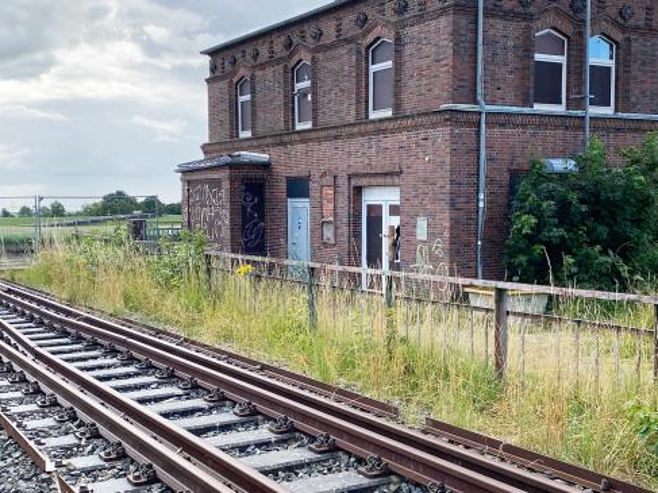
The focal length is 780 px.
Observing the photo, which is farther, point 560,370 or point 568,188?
point 568,188

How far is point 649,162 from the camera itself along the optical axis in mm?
18374

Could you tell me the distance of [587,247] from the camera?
686 inches

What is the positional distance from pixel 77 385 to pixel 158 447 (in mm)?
2971

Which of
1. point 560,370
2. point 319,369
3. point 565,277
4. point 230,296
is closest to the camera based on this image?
point 560,370

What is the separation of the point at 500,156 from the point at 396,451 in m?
13.2

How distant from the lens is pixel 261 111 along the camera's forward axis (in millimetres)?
25563

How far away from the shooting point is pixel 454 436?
6.89 metres

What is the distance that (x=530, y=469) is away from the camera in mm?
6263

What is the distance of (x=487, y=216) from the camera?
59.9 feet

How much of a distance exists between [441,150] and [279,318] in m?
7.62

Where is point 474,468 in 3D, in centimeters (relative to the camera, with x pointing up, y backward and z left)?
(-172, -610, -113)

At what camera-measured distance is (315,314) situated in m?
11.3

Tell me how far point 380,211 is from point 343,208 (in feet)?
4.06

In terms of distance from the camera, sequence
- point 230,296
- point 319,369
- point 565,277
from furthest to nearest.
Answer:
point 565,277, point 230,296, point 319,369

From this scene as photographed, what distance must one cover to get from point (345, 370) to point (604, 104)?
1404 centimetres

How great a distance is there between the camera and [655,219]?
18525 mm

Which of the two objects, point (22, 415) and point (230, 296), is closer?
point (22, 415)

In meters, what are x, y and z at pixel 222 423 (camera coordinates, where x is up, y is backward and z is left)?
(-1.69, -7.40, 1.02)

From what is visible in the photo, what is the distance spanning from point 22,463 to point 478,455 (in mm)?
3749

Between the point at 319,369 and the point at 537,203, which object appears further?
the point at 537,203

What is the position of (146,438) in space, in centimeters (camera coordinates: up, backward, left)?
(-158, -637, 151)

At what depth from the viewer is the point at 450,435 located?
22.8 feet
